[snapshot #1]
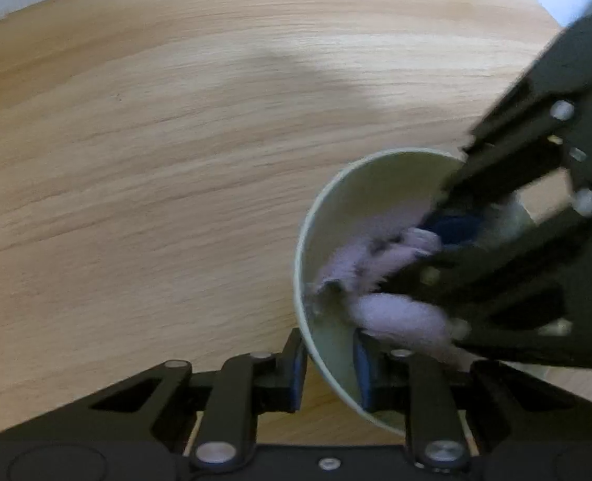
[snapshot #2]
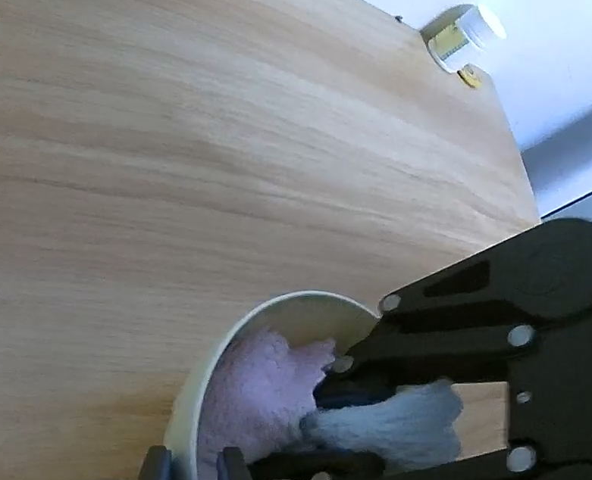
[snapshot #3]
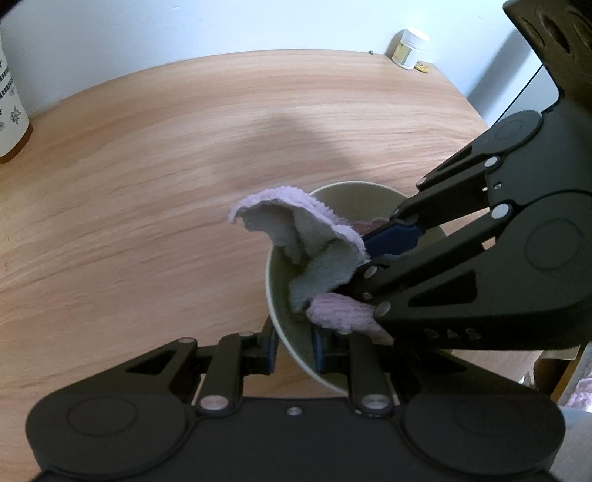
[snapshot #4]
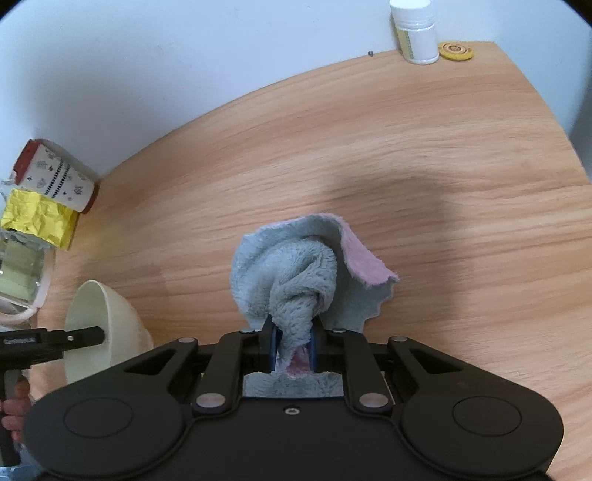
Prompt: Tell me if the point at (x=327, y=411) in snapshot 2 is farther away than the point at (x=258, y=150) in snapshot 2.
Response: no

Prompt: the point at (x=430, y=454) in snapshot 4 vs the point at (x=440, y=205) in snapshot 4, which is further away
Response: the point at (x=440, y=205) in snapshot 4

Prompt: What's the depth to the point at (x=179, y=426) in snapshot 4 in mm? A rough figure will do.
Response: around 47 millimeters

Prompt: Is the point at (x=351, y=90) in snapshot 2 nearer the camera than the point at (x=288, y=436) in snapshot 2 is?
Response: no

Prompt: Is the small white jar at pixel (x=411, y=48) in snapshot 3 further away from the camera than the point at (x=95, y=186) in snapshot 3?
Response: yes

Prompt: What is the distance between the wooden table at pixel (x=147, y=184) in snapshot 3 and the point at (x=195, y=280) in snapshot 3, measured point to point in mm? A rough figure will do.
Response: around 90 millimeters

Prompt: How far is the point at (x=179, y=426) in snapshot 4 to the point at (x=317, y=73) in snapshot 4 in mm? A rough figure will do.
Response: around 321 millimeters

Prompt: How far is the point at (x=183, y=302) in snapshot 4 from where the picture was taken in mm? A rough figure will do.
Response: around 229 millimeters

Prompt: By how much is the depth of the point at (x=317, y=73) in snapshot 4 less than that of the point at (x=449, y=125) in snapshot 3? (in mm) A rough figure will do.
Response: 61 millimeters

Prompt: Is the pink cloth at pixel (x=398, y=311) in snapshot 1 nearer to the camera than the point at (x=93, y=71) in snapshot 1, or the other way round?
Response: the pink cloth at pixel (x=398, y=311) in snapshot 1

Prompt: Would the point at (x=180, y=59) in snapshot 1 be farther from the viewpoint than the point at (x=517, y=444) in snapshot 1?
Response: yes

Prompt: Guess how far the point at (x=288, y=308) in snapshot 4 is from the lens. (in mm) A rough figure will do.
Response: around 112 millimeters

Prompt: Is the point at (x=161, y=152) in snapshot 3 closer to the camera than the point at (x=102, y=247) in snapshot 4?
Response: yes

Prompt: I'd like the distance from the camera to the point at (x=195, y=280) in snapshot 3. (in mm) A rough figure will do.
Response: around 179 millimeters

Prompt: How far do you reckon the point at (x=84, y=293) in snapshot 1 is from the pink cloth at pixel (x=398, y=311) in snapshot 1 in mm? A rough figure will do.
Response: around 150 millimeters

